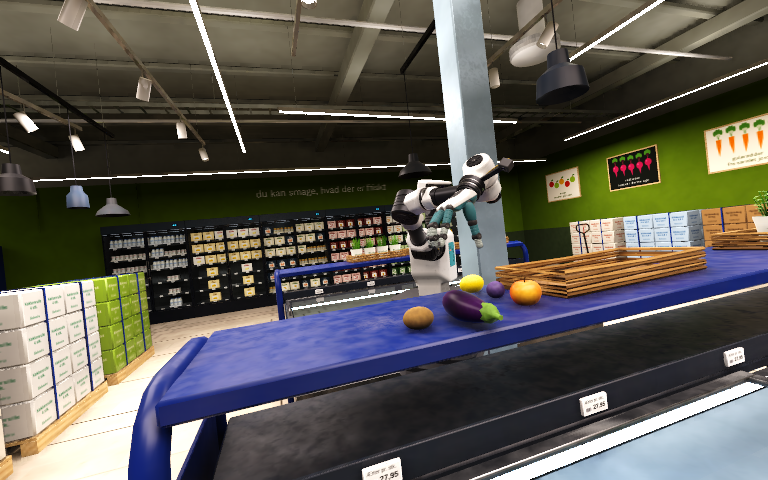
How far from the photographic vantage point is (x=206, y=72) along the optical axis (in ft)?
17.159

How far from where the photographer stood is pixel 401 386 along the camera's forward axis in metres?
0.966

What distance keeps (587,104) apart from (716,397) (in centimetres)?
978.8

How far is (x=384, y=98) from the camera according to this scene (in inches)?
281.20

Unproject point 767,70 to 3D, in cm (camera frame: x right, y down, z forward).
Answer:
(636.2, -281.2, 556.2)

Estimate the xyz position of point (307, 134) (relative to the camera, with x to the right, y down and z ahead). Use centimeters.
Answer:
(-202.8, -279.7, 888.8)

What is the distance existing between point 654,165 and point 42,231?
13.608m

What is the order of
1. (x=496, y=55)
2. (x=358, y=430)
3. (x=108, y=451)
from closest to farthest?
(x=358, y=430) < (x=108, y=451) < (x=496, y=55)

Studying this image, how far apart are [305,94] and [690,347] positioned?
683.7cm

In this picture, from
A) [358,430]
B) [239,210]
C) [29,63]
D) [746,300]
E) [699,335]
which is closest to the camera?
[358,430]

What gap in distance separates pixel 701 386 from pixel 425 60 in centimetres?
604.4

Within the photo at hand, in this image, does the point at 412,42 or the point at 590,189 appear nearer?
the point at 412,42

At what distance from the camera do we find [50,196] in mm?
7550

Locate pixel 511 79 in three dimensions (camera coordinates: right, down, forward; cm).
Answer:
(262.1, -330.0, 689.3)

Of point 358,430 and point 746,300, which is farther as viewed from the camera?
point 746,300

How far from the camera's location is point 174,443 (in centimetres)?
246.6

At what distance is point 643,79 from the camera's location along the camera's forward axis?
24.177ft

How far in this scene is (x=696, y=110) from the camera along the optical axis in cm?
652.8

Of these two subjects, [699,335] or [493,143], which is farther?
[493,143]

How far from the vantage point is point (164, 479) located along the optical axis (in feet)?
1.546

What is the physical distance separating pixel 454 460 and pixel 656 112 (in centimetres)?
926.4

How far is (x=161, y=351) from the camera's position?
507.8cm

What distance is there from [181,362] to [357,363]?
338 millimetres
